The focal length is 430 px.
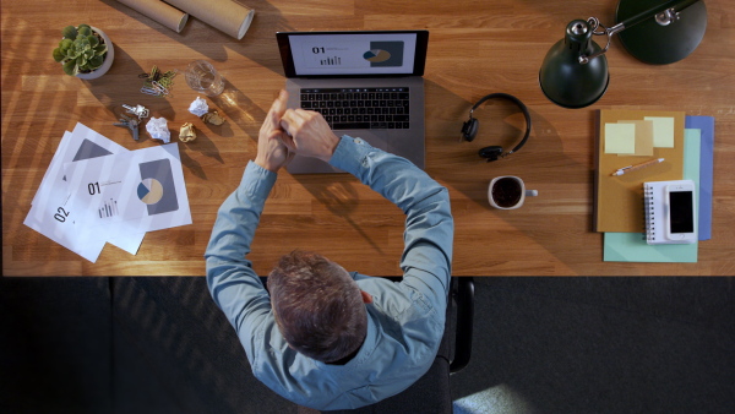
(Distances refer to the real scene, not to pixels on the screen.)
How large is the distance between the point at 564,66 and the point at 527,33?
15.9 inches

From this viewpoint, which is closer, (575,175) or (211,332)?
(575,175)

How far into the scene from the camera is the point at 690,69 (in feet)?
4.03

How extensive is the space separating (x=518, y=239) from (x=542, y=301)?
34.7 inches

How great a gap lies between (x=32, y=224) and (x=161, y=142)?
0.45m

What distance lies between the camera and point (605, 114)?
1.22 metres

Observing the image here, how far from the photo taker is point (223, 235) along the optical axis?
3.49 ft

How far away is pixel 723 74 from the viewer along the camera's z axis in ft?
4.03

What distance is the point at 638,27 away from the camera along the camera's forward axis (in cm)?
119

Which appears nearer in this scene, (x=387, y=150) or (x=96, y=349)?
(x=387, y=150)

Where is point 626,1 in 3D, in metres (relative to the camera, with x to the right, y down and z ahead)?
(0.73, -0.58, 1.22)

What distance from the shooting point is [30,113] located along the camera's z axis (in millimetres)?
1278

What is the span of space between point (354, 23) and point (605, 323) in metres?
1.71

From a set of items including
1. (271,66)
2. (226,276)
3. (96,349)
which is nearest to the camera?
(226,276)

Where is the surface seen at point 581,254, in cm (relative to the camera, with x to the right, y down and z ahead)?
(62, 14, 125)

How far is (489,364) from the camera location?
1.97m

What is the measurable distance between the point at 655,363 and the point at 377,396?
1615 millimetres

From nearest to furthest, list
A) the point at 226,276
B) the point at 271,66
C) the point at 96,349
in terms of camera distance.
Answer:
the point at 226,276
the point at 271,66
the point at 96,349

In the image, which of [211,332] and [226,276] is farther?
[211,332]

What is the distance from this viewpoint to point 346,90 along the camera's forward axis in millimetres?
1205

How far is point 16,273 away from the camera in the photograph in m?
1.28

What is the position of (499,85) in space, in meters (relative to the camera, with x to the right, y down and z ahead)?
(0.38, -0.35, 1.25)

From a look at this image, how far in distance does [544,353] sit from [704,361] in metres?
0.73
